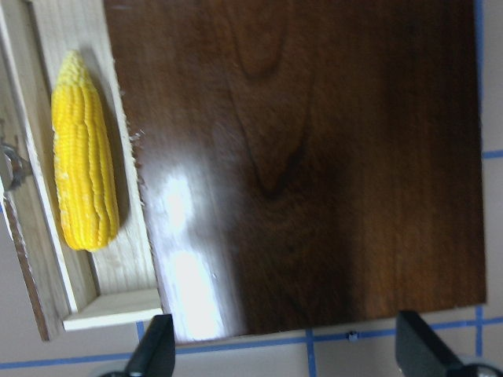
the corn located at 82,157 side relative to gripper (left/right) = left
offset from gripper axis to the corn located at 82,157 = 163 mm left, 67 mm up
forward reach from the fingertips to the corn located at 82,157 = 165 mm
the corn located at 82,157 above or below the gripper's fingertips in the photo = above
